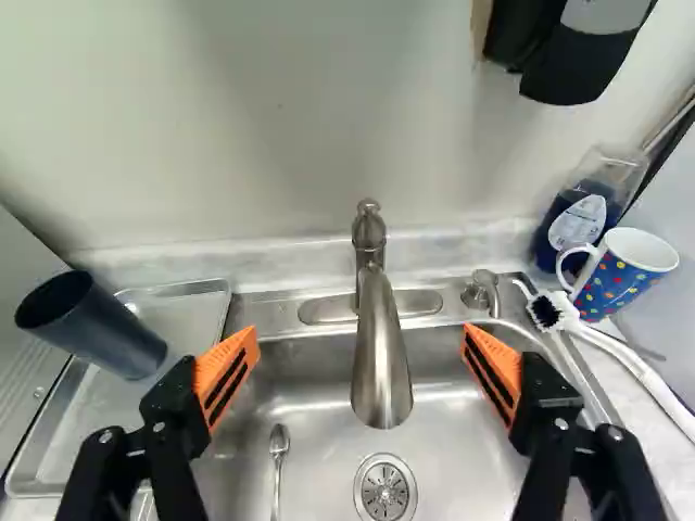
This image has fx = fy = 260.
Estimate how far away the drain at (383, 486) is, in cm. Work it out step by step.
Physical size ≈ 11.5 cm
Edges: (353, 486), (416, 486)
Size in the image = 416 - 353 = 63 px
Depth = focal length × physical size / size in the image = 260 × 11.5 / 63 = 47.5 cm
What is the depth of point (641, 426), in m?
0.33
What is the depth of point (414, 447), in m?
0.51
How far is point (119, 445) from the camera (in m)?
0.10
